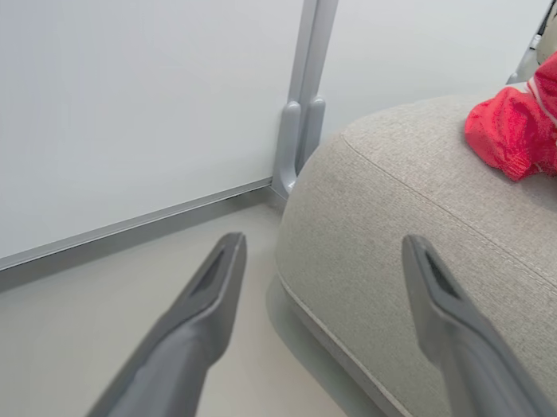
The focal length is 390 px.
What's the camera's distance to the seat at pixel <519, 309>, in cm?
approximately 28.8 centimetres
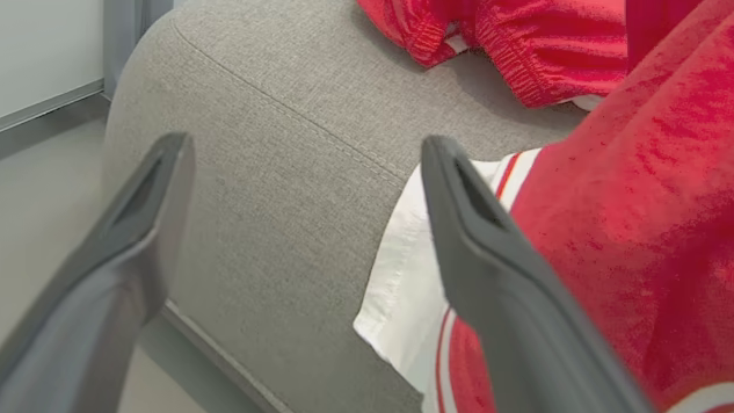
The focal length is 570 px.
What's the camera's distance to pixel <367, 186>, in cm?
approximately 33.1 centimetres
